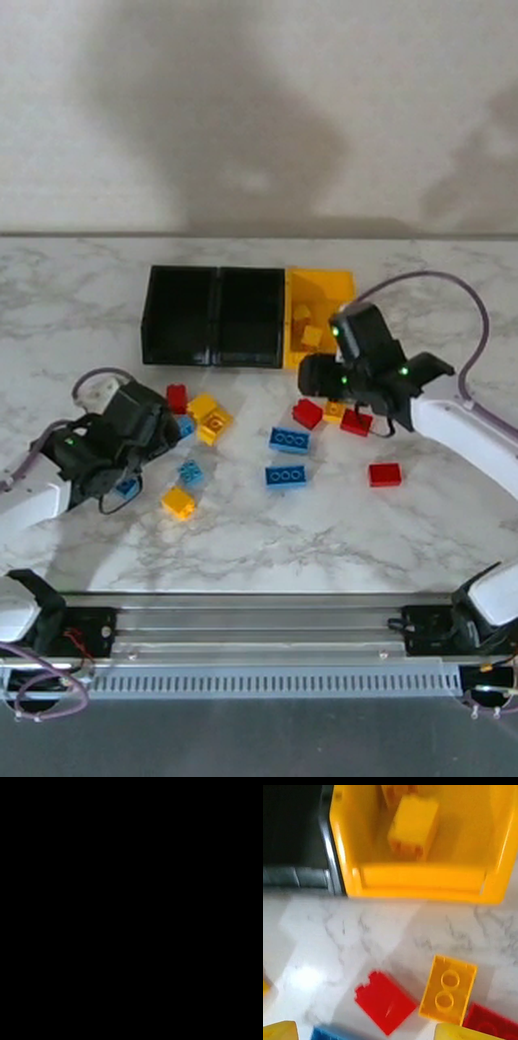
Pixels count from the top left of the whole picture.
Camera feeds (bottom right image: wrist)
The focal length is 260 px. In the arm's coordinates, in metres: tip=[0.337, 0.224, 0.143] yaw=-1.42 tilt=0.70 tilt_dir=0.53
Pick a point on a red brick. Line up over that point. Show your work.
Red brick: at (385, 1002)
Going straight down, the gripper lands at: (408, 1014)
Offset right in the image: about -0.017 m
Offset up in the image: about 0.009 m
Image right, in the arm's axes = (cos(yaw), sin(yaw)) = (cos(-1.42), sin(-1.42)) = (0.150, -0.989)
Image up, in the arm's axes = (-sin(yaw), cos(yaw)) = (0.989, 0.150)
Move = offset right * image right + offset up * image up = -0.017 * (0.150, -0.989) + 0.009 * (0.989, 0.150) = (0.006, 0.018) m
New position = tip + move = (0.337, 0.224) + (0.006, 0.018) = (0.343, 0.242) m
Length of the move = sqrt(0.006^2 + 0.018^2) = 0.019 m
Lined up before the move (within 0.02 m)? 0.019 < 0.02, so yes
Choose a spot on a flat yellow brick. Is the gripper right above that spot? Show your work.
Flat yellow brick: at (448, 988)
Going straight down, the gripper lands at: (408, 1014)
Offset right in the image: about 0.029 m
Offset up in the image: about 0.018 m
Image right, in the arm's axes = (cos(yaw), sin(yaw)) = (cos(-1.42), sin(-1.42)) = (0.150, -0.989)
Image up, in the arm's axes = (-sin(yaw), cos(yaw)) = (0.989, 0.150)
Move = offset right * image right + offset up * image up = 0.029 * (0.150, -0.989) + 0.018 * (0.989, 0.150) = (0.022, -0.026) m
New position = tip + move = (0.337, 0.224) + (0.022, -0.026) = (0.359, 0.198) m
Length of the move = sqrt(0.022^2 + (-0.026)^2) = 0.034 m
Lined up (within 0.02 m)? 0.034 >= 0.02, so no
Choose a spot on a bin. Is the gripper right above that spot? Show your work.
Bin: at (468, 828)
Going straight down, the gripper lands at: (408, 1014)
Offset right in the image: about 0.055 m
Offset up in the image: about 0.155 m
Image right, in the arm's axes = (cos(yaw), sin(yaw)) = (cos(-1.42), sin(-1.42)) = (0.150, -0.989)
Image up, in the arm's axes = (-sin(yaw), cos(yaw)) = (0.989, 0.150)
Move = offset right * image right + offset up * image up = 0.055 * (0.150, -0.989) + 0.155 * (0.989, 0.150) = (0.162, -0.031) m
New position = tip + move = (0.337, 0.224) + (0.162, -0.031) = (0.499, 0.193) m
Length of the move = sqrt(0.162^2 + (-0.031)^2) = 0.165 m
Lined up (within 0.02 m)? 0.165 >= 0.02, so no
